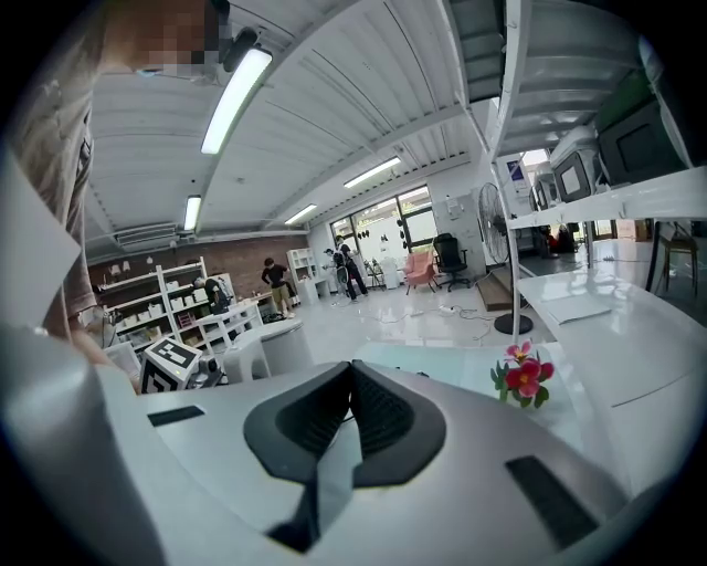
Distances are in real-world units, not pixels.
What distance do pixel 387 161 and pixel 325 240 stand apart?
3097 millimetres

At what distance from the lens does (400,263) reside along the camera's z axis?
460.2cm

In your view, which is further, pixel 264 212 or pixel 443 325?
pixel 264 212

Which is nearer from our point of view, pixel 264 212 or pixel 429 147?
pixel 429 147

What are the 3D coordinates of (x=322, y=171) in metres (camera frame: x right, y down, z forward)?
(-0.631, -2.169, 3.001)

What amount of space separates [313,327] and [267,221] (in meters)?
3.275

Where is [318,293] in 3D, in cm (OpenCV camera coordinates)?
(-115.8, 47.6, 549.6)

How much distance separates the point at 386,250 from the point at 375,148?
8.561 feet

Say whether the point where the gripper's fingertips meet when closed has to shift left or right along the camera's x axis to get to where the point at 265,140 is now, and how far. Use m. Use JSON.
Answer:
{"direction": "left", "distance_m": 1.188}

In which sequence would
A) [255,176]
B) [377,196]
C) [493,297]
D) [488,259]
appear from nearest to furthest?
[493,297], [255,176], [488,259], [377,196]

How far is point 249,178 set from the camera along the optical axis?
7.943 feet

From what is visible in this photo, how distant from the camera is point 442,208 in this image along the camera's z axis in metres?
3.329

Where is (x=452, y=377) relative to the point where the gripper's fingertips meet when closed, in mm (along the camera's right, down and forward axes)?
(270, 208, 261)

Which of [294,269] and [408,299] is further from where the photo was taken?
[294,269]

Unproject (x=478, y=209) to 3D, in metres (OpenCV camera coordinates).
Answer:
(2.553, -1.420, 2.778)

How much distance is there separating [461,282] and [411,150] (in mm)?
2892

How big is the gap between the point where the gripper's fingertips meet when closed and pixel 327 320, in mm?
3359

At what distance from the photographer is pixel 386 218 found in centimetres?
451.7

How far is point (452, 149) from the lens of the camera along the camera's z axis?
109.76 inches

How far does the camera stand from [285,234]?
481.9 cm

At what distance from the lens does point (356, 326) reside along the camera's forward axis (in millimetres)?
2677

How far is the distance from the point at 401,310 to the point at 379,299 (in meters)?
0.988

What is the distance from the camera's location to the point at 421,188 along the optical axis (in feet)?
12.772

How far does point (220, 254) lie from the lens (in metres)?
3.635

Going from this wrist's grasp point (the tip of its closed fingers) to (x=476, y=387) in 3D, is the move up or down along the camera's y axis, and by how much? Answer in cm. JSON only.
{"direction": "down", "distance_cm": 20.7}

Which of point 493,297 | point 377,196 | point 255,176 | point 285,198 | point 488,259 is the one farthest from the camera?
point 377,196

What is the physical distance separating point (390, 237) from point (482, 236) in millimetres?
2348
